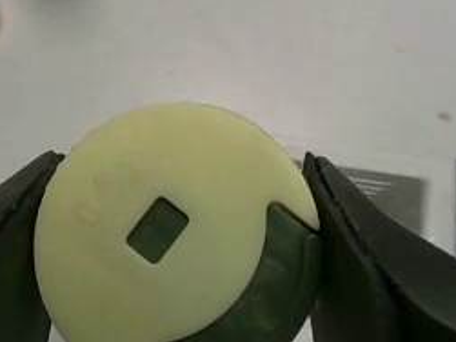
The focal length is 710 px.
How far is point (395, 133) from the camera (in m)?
0.480
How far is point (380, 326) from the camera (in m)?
0.083
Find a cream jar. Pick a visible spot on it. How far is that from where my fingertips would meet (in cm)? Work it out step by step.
Where the fingertips would meet: at (186, 172), depth ≈ 14.9 cm
Cream jar: at (153, 228), depth ≈ 11.2 cm
Forward = object depth − fingertip depth = 11.2 − 14.9 = -3.7 cm
Right of the fingertips ≈ -0.4 cm
Down from the fingertips ≈ 0.5 cm
Distance = √(forward² + right² + down²) = √((-3.7)² + (-0.4)² + 0.5²) = 3.8 cm
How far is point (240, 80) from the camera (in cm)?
48.8
